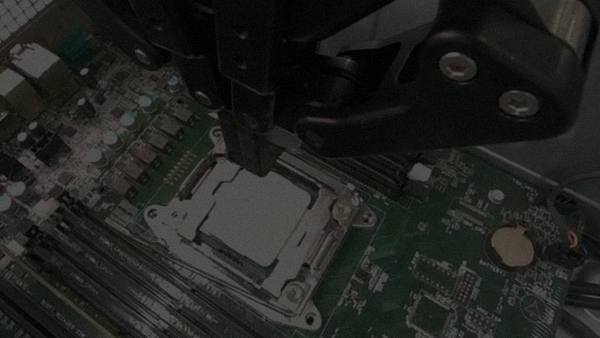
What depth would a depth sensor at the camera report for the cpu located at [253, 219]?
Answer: Depth: 21.3 cm.
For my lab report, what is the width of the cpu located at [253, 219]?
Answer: I'd put it at 4.5 cm.
